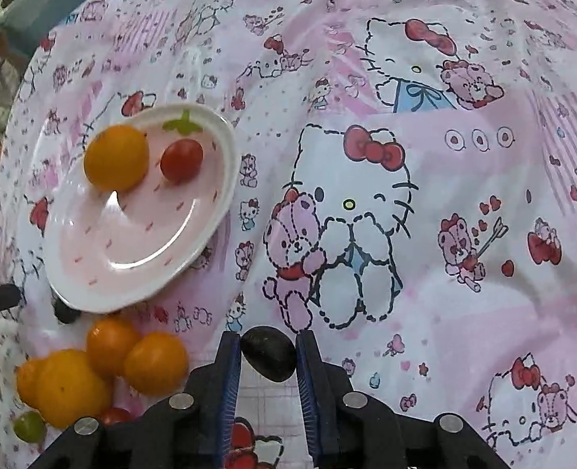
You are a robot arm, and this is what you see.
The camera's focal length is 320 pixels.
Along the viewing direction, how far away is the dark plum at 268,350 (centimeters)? 12
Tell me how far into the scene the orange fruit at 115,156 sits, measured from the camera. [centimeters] 23
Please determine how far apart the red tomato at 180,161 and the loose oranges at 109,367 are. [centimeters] 16
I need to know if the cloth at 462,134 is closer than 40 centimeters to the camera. yes
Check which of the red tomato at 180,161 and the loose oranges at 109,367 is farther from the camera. red tomato
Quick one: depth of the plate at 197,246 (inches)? 8
